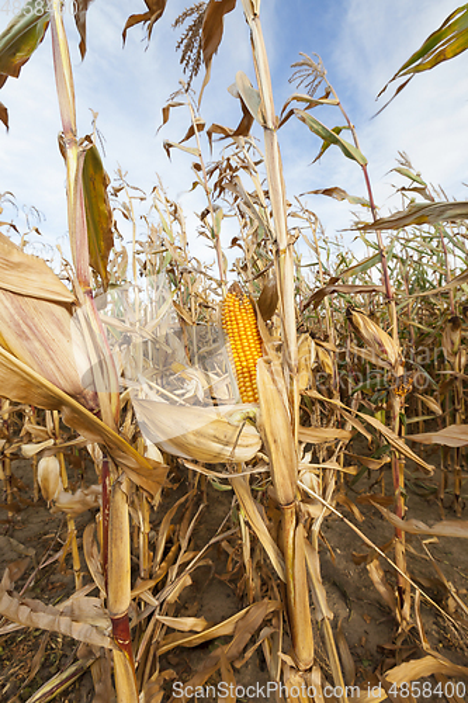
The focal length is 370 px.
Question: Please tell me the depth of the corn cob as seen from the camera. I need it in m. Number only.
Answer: 0.581

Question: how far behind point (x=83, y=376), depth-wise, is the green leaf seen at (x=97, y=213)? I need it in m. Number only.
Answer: 0.142

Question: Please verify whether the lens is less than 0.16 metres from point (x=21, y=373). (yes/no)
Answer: No.

